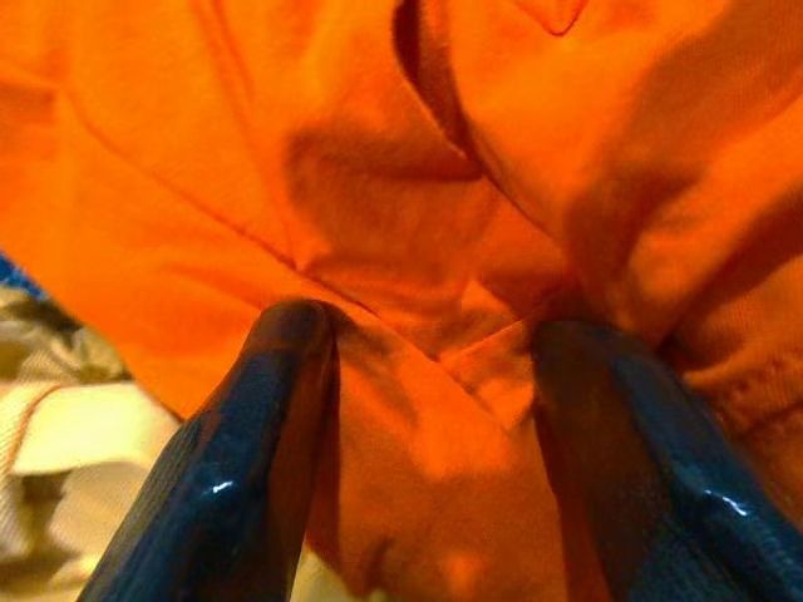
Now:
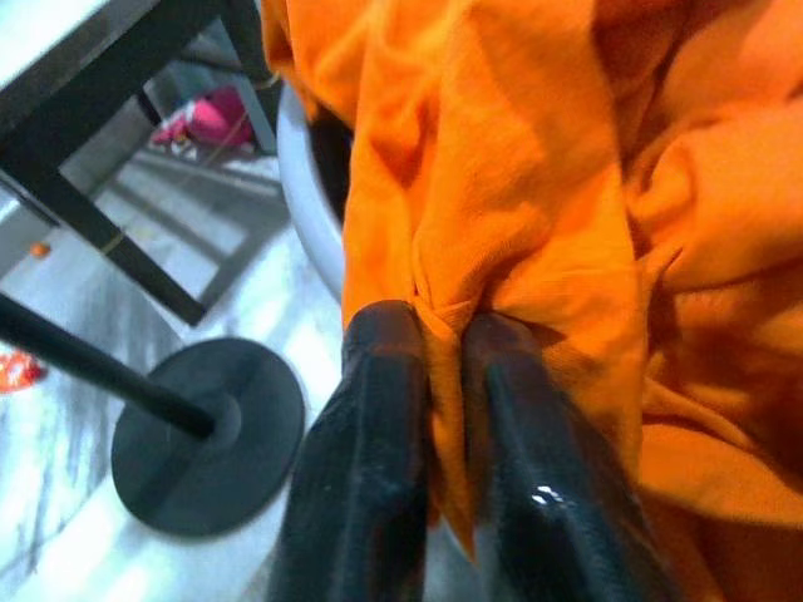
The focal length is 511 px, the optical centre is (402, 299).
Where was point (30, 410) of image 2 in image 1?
out of view
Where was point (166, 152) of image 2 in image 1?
out of view
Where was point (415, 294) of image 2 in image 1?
moved
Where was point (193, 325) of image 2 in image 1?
out of view
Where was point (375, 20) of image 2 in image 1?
out of view
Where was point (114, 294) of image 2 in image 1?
out of view
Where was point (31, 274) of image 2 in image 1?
out of view
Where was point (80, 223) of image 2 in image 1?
out of view
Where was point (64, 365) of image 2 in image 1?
out of view
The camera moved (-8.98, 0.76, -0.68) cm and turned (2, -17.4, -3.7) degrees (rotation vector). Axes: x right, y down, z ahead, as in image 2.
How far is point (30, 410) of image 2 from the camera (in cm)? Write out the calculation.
Match in image 1: out of view, so can't triangulate
Estimated depth ≈ 85.2 cm
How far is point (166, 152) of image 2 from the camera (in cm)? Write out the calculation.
Match in image 1: out of view, so can't triangulate
Estimated depth ≈ 109.5 cm
